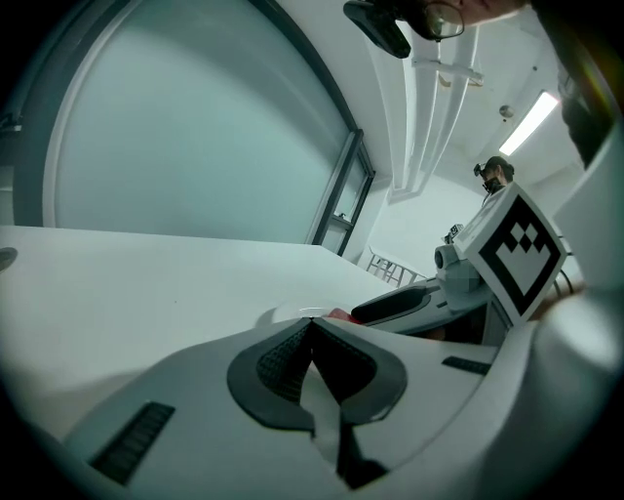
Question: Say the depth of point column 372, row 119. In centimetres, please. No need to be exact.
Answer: Estimated at 99 centimetres.

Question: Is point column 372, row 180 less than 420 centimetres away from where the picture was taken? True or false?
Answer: true

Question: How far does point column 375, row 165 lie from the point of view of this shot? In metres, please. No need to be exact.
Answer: About 1.69 metres.

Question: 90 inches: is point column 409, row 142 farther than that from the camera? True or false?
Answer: false

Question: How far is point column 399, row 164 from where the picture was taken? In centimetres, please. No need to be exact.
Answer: Approximately 150 centimetres.

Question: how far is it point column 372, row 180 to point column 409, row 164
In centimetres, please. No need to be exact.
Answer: Looks like 59 centimetres.

